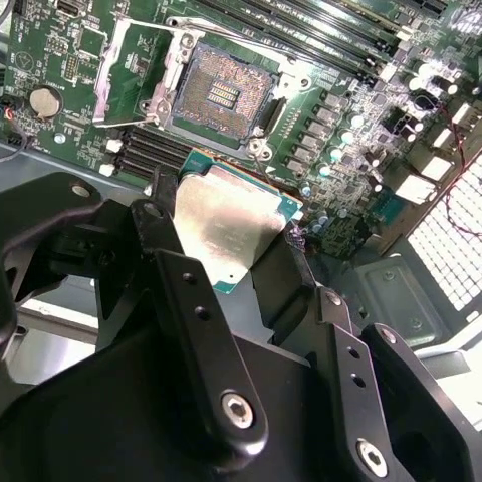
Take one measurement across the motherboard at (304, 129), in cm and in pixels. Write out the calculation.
Physical size ~ 31.4 cm
Endpoints: (23, 129), (471, 129)
Size in the image = 471 - 23 = 448 px
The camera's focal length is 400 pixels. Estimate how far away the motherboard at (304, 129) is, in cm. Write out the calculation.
Depth = focal length * physical size / size in the image = 400 * 31.4 / 448 = 28.0 cm
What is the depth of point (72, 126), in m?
0.289
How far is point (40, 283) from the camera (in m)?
0.102
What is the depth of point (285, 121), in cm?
28.2
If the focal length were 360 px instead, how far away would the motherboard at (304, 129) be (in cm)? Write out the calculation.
Depth = focal length * physical size / size in the image = 360 * 31.4 / 448 = 25.2 cm
